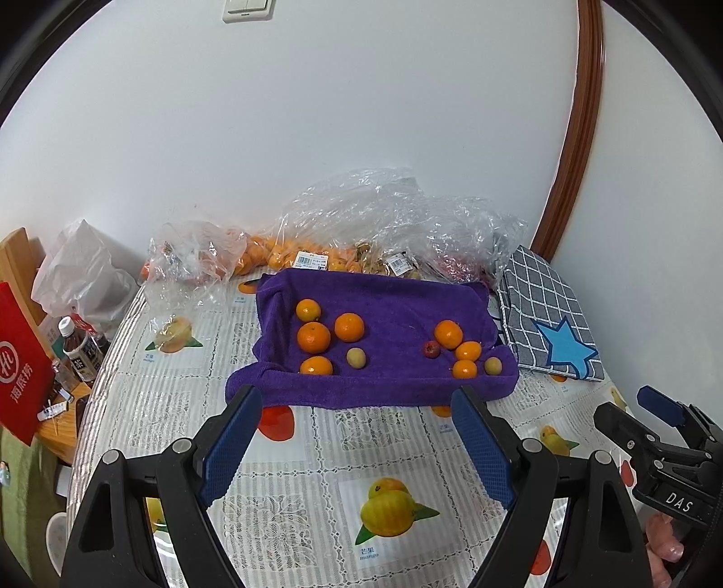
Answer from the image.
> Which sits closer to the camera, the spot at (243, 302) or the spot at (564, 199), in this frame?
The spot at (243, 302).
> which of the spot at (349, 537) and the spot at (382, 265) does the camera see from farther away
The spot at (382, 265).
> How far is the spot at (463, 115) from me, looking through this camera?
44.2 cm.
> Camera distance of the spot at (304, 253)?
48.1 cm.
> what's the real distance the spot at (349, 537) to the spot at (564, 199)
85.1 cm.
